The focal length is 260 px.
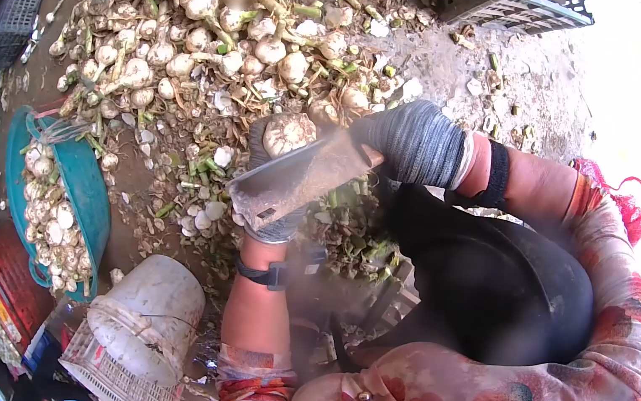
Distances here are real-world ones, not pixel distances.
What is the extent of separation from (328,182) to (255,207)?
0.071 m

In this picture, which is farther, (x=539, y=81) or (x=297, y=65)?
(x=539, y=81)

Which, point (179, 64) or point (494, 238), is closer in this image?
point (494, 238)

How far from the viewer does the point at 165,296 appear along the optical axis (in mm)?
463

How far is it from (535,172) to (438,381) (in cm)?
22.5

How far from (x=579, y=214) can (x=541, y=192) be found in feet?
0.188

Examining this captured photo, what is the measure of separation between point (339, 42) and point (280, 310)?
41.6 cm

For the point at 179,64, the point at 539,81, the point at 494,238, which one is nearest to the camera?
the point at 494,238

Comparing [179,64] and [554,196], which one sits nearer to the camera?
[554,196]

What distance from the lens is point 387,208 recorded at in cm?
51.0

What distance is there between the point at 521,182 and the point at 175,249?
698 mm

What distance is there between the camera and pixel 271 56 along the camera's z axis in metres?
0.378

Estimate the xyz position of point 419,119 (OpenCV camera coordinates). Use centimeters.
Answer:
(9.7, -8.1, 23.3)

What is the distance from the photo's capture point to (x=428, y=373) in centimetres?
15.0

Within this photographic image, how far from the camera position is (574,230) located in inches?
6.92

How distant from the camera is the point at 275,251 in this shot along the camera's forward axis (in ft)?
0.912

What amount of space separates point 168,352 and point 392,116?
0.547m

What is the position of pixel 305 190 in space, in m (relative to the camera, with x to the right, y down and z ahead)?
(-0.014, -0.009, 0.236)

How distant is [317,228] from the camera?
1.599ft

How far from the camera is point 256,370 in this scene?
0.816 feet

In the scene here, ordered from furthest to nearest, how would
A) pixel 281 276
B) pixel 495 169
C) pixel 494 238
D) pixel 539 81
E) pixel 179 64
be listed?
pixel 539 81, pixel 179 64, pixel 281 276, pixel 495 169, pixel 494 238

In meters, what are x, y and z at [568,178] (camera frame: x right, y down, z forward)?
(0.268, -0.025, 0.182)

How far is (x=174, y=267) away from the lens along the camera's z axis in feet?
1.813
